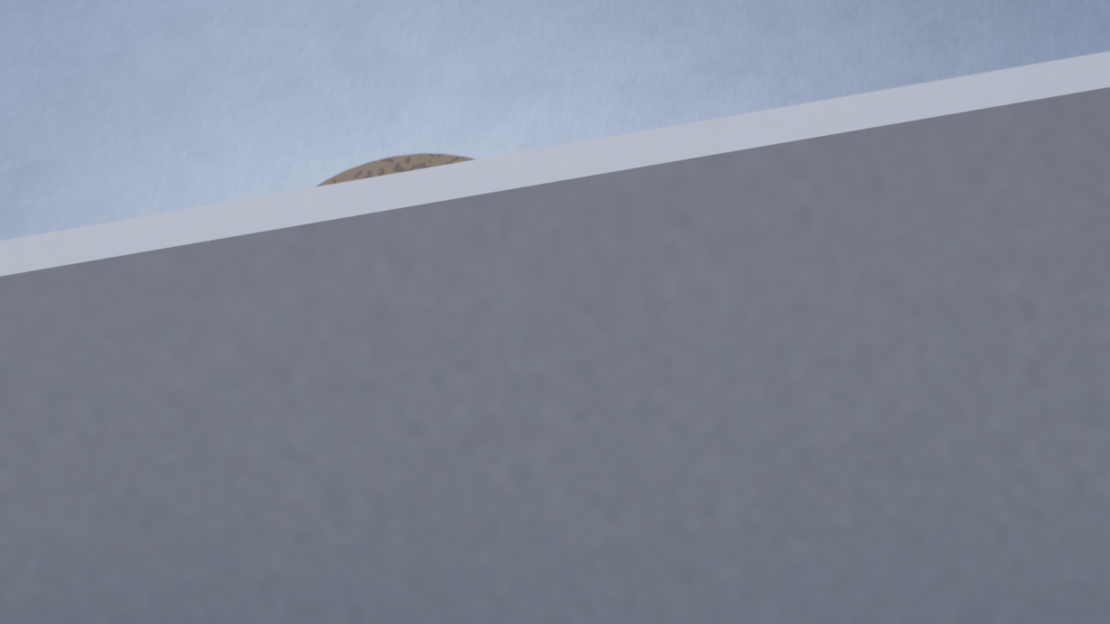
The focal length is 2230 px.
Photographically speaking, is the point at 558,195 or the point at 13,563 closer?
the point at 558,195

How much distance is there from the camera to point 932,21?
6.681 ft

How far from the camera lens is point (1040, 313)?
40.7cm

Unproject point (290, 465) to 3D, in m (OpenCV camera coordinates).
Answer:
(-0.049, 0.029, 0.416)

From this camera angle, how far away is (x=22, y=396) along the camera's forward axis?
1.301ft

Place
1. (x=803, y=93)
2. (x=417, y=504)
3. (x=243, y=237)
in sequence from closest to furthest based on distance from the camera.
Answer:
(x=243, y=237)
(x=417, y=504)
(x=803, y=93)

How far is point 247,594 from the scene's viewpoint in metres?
0.442

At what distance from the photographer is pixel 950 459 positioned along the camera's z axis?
0.434 m

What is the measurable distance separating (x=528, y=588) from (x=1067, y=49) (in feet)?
5.341

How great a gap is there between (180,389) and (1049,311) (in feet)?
0.520

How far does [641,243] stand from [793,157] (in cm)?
3.1

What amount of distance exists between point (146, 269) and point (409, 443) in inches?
2.55

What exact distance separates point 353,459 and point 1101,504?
0.498 ft

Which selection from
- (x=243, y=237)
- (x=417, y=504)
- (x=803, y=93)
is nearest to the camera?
(x=243, y=237)

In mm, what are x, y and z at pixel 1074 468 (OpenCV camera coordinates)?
(103, 31, 440)

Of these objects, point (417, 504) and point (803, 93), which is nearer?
point (417, 504)

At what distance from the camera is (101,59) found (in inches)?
85.43

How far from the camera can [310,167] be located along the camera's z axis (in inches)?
79.26

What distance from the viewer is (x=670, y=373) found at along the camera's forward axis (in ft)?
1.341

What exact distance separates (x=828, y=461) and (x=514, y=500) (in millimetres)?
61

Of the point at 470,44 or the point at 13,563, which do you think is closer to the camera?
the point at 13,563

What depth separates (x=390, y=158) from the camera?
1.534 ft

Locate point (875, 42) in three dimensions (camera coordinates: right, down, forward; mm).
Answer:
(292, -245, 2026)
